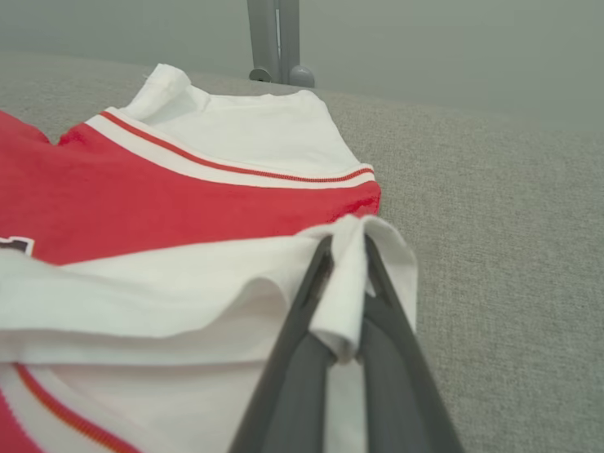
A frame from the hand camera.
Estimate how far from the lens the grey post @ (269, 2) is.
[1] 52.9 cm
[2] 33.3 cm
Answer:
1
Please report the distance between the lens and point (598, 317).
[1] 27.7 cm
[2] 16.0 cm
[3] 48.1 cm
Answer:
2
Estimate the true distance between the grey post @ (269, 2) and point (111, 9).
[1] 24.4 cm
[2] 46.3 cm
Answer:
1
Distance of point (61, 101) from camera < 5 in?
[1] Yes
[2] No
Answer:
2
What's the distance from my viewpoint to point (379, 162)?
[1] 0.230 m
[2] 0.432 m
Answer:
1
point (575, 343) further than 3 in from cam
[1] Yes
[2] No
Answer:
1
